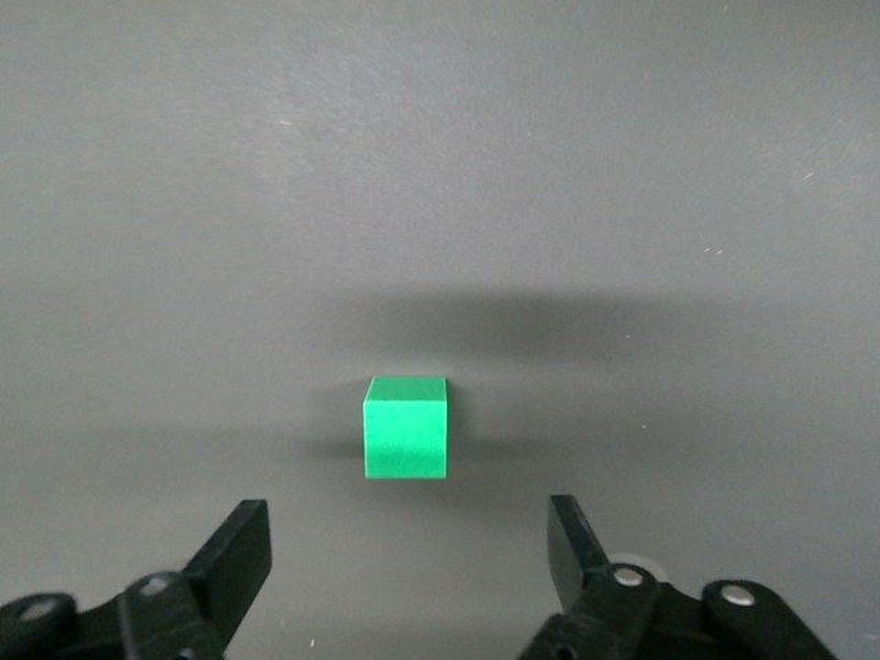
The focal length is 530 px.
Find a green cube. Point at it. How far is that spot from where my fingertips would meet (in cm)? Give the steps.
Where the fingertips would meet: at (410, 537), depth ~ 16.4 cm
Green cube: at (404, 406), depth ~ 21.3 cm
Forward = object depth - fingertip depth = 21.3 - 16.4 = 4.9 cm
Right of the fingertips ~ -0.5 cm
Down from the fingertips ~ -3.4 cm
Total distance = sqrt(forward**2 + right**2 + down**2) = sqrt(4.9**2 + (-0.5)**2 + (-3.4)**2) = 6.0 cm
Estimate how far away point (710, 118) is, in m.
0.228
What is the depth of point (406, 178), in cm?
23.2
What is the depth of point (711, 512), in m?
0.268
